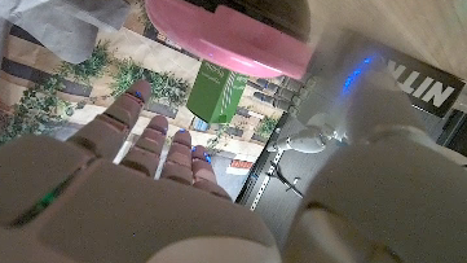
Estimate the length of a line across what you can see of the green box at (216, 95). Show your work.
Actual size ≈ 8.5 cm
Edge pixels: (192, 86), (237, 103)
Size in the image = √((237 - 192)² + (103 - 86)²) = 48 px
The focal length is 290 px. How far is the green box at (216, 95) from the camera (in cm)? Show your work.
Depth = focal length × actual size / size in the image = 290 × 8.5 / 48 = 51.4 cm
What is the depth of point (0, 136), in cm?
68.1
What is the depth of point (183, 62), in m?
0.857
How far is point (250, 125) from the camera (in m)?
1.174
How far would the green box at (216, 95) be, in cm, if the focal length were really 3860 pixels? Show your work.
Depth = focal length × actual size / size in the image = 3860 × 8.5 / 48 = 683.5 cm
